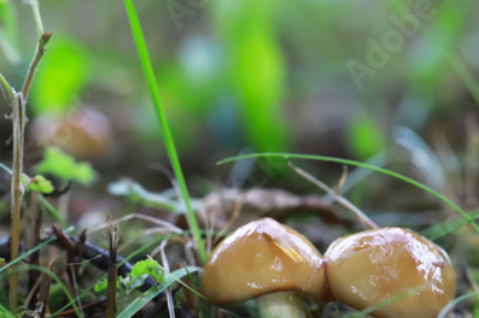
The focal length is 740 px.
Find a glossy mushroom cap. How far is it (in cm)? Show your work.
Location: (391, 274)
Endpoints: (326, 260), (455, 290)
Span in pixels = √((455 − 326)² + (290 − 260)²) = 132 px
Actual span ≈ 4.4 cm
Depth = focal length × actual span ÷ span in pixels = 740 × 4.4 ÷ 132 = 24.7 cm
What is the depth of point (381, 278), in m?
0.242
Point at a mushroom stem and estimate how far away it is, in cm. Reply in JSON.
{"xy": [284, 314], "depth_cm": 25.8}
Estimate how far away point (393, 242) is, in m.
0.250
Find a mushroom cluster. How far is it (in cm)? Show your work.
Location: (329, 277)
Endpoints: (206, 271), (454, 280)
Span in pixels = √((454 − 206)² + (280 − 271)²) = 248 px
Actual span ≈ 8.2 cm
Depth = focal length × actual span ÷ span in pixels = 740 × 8.2 ÷ 248 = 24.5 cm
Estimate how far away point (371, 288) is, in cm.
24.2
